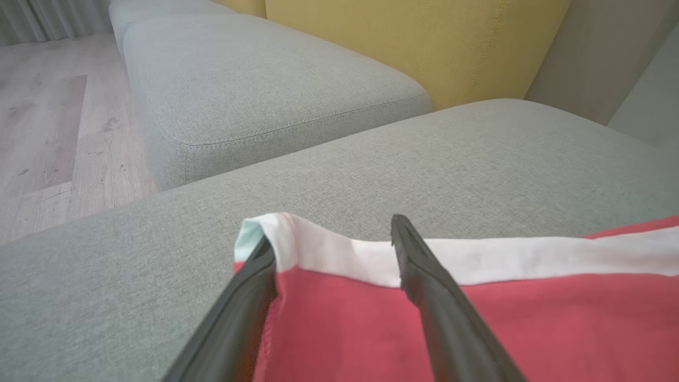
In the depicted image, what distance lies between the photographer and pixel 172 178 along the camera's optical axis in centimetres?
36.3

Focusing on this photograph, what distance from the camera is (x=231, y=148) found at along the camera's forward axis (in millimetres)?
361

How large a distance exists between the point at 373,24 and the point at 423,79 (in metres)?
0.228

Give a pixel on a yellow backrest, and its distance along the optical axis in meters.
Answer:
(425, 42), 0.592 meters

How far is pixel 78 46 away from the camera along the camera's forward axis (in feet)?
6.540

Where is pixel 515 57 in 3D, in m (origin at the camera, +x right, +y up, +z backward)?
(0.388, 0.318, -0.553)

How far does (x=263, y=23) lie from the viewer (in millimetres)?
937

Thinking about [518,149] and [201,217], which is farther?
[518,149]

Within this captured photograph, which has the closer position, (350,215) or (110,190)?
(350,215)

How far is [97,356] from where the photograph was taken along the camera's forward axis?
11.2cm

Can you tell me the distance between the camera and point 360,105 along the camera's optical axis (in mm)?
468

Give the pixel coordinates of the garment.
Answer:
[344, 254]

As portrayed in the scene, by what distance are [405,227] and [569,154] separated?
0.315 metres

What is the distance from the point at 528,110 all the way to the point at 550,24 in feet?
1.088

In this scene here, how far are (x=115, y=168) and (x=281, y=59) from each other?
711 millimetres

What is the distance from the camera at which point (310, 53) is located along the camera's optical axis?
1.929ft

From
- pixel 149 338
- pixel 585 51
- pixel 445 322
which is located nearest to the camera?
pixel 445 322

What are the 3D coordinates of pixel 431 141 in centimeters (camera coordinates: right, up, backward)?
(10.5, 7.0, -29.7)

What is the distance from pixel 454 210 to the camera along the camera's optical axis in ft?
0.643
